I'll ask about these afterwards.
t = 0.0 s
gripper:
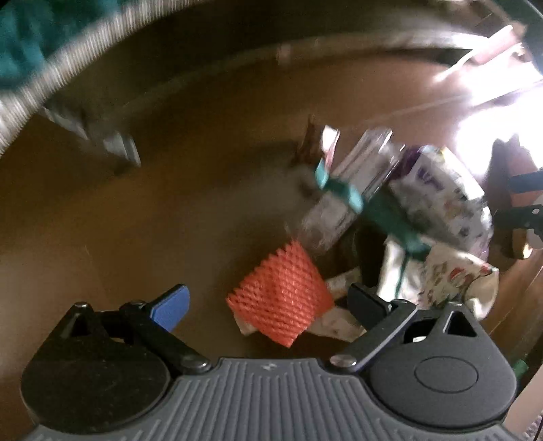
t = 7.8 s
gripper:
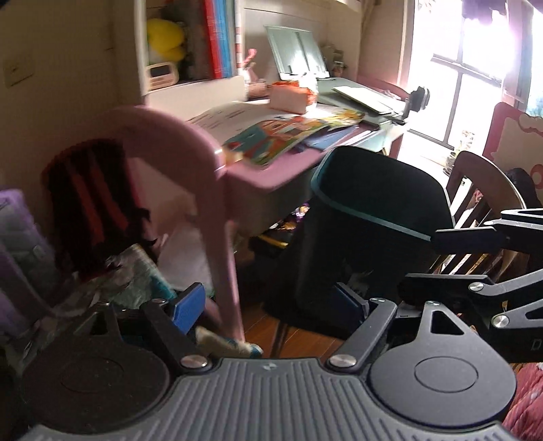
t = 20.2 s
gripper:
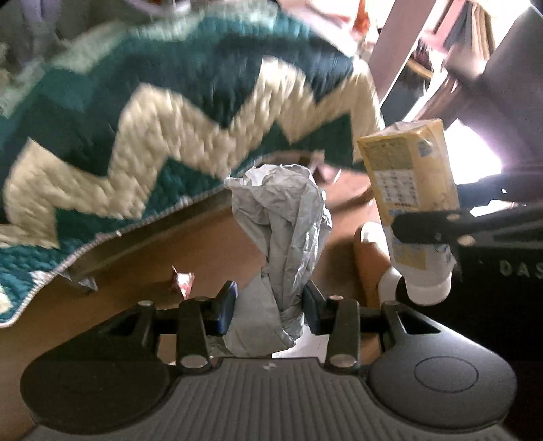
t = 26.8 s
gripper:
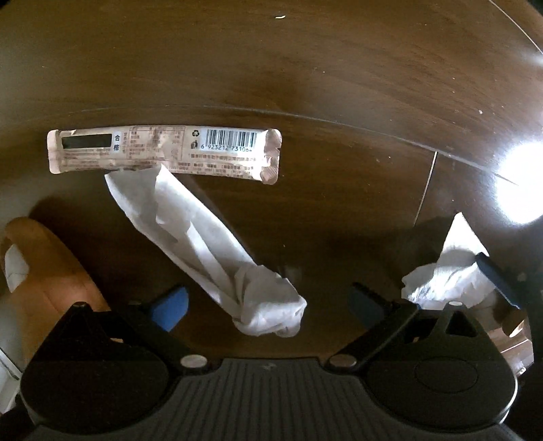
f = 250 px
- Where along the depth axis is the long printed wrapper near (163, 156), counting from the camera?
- 118mm
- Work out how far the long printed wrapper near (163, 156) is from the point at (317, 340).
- 171mm
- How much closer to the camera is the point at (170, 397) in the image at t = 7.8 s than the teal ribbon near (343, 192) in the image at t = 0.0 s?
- 162mm
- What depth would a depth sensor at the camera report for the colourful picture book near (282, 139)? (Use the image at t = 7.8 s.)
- 406mm
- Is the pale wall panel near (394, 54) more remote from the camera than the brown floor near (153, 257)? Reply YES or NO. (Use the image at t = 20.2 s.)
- NO
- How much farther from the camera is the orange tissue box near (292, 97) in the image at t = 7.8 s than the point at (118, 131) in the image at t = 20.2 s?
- 302mm
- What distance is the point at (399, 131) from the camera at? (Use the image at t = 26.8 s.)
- 115mm
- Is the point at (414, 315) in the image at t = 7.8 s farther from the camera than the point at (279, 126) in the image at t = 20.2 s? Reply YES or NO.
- NO
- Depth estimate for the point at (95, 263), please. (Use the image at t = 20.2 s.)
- 389mm
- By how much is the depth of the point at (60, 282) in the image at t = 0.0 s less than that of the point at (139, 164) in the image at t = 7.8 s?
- 459mm
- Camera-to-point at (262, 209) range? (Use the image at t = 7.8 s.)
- 366mm
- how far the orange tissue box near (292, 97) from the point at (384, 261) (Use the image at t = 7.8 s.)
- 389mm
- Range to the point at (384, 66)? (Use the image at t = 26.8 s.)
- 99mm
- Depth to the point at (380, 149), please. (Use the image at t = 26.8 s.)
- 119mm
